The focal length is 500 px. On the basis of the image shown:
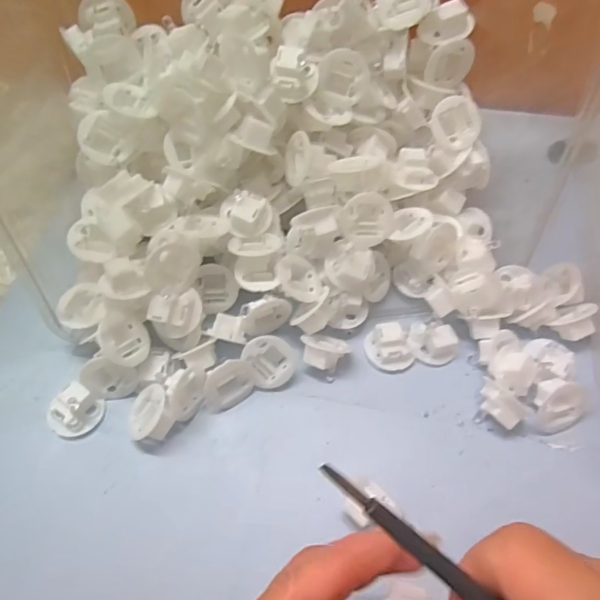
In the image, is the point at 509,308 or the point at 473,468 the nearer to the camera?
the point at 473,468

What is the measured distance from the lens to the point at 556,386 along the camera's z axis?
290mm

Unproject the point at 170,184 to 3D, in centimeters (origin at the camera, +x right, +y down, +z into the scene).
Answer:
(-8.0, -7.1, 30.8)

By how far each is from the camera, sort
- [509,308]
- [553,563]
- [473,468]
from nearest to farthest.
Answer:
[553,563]
[473,468]
[509,308]

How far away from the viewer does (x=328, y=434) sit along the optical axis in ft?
0.977

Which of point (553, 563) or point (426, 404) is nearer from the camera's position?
point (553, 563)

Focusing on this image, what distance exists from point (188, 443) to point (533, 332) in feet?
0.758

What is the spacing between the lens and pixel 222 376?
296mm

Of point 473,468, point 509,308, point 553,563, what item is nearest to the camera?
point 553,563

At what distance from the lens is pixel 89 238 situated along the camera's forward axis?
301mm

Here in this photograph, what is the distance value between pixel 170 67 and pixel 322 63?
92mm

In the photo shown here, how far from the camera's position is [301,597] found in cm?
17.3

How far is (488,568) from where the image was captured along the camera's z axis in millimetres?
144

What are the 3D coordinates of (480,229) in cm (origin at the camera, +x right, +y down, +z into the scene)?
(12.3, -4.8, 34.4)

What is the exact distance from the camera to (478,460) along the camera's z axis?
291 mm

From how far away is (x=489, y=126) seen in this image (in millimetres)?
340

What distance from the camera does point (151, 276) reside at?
0.942 ft

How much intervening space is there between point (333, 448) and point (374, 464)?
0.082 feet

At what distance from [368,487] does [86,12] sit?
321 mm

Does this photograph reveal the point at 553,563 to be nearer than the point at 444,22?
Yes

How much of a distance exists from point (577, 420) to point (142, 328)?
0.876ft

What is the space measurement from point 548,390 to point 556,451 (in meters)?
0.037

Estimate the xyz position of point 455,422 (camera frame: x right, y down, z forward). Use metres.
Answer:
(0.094, 0.074, 0.304)
